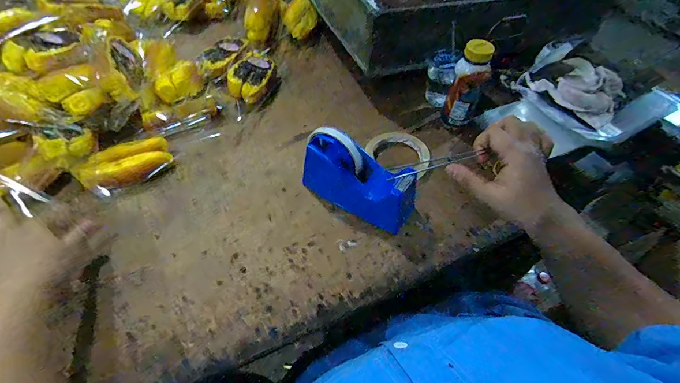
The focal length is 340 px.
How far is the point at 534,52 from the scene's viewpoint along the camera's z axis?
649 mm

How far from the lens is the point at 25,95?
1.497 feet

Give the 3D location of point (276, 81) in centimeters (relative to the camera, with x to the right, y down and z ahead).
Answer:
(-12.2, -21.1, 65.0)

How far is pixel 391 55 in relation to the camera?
0.614m

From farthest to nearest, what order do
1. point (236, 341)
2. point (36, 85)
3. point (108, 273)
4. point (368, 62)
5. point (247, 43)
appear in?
point (247, 43), point (368, 62), point (36, 85), point (108, 273), point (236, 341)

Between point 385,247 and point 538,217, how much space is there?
18.0 cm

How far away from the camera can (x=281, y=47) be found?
725 mm

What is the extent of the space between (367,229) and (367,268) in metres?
0.056

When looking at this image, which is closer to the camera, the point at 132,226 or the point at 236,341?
the point at 236,341

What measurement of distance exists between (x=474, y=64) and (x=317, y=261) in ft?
1.193

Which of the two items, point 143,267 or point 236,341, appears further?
point 143,267

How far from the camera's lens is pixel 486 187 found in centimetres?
37.1

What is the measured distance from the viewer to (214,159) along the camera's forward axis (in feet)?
1.796

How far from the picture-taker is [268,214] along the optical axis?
1.581 ft

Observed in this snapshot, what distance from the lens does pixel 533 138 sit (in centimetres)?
37.7

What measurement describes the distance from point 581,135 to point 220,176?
55.2 cm

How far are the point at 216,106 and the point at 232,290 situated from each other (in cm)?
33.4

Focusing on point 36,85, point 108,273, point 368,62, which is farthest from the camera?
point 368,62

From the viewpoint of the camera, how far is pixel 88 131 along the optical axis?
19.34 inches

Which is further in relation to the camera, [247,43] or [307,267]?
[247,43]

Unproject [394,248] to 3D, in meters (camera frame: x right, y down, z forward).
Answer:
(0.072, 0.076, 0.447)

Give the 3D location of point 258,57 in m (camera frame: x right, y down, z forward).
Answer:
(-0.157, -0.257, 0.650)

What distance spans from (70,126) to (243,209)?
10.57 inches
